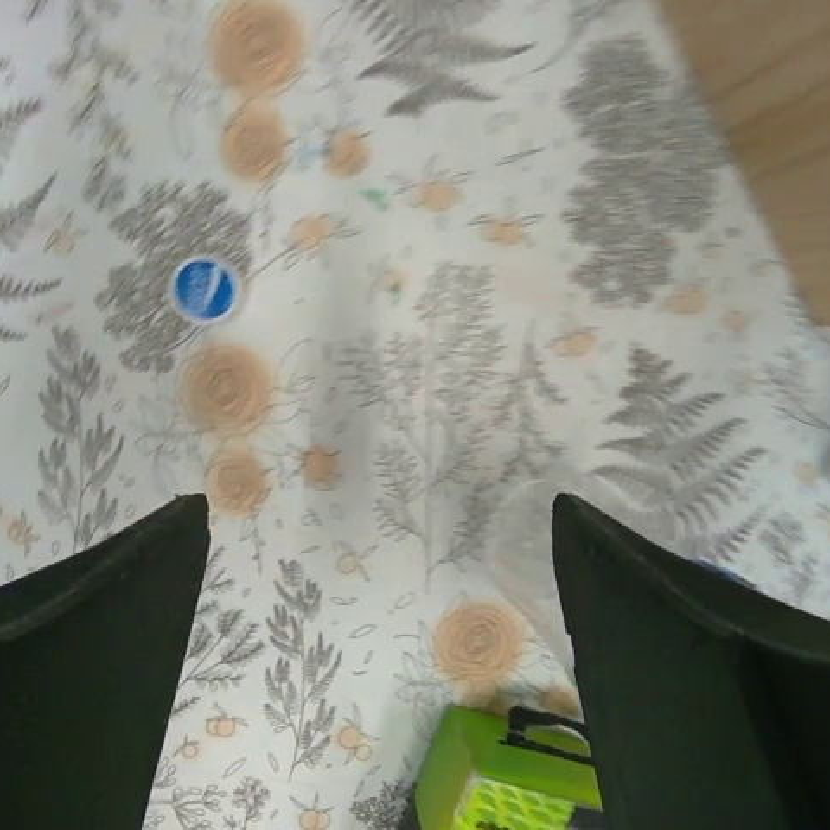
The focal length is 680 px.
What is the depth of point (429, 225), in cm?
30.3
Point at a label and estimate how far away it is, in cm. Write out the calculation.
Position in the image: (204, 289)
Opposite edges: (170, 290), (239, 290)
Size in the image = 239 - 170 = 69 px
Physical size ≈ 3.0 cm
Distance = focal length * physical size / size in the image = 680 * 3.0 / 69 = 29.6 cm
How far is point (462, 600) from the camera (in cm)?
33.0
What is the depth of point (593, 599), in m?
0.117
